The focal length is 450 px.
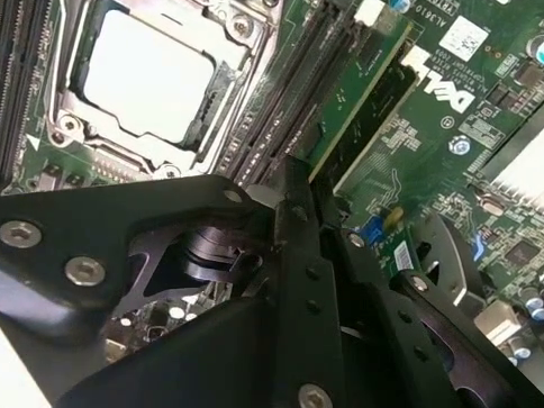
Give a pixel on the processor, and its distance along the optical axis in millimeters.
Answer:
[141, 69], 167 millimeters

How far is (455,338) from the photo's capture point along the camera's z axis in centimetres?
10.8

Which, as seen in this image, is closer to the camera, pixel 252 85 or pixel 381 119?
pixel 381 119

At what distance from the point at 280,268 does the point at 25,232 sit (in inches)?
1.91

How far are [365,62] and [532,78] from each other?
0.063 meters

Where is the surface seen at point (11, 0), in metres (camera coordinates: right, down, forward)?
(-0.096, -0.075, 0.162)

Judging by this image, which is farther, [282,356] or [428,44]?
[428,44]

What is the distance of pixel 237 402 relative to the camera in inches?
2.64

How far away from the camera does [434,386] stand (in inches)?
3.09

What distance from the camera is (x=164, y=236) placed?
10.0 centimetres

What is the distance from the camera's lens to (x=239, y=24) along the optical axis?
15.8cm

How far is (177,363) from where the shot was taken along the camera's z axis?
0.228 feet

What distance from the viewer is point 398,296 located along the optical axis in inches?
4.11

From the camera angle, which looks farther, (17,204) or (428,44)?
(428,44)

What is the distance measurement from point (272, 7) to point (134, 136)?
0.248 feet

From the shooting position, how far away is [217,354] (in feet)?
0.243

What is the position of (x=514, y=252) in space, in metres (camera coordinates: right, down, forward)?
(0.112, 0.022, 0.206)

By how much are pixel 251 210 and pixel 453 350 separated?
0.062 metres
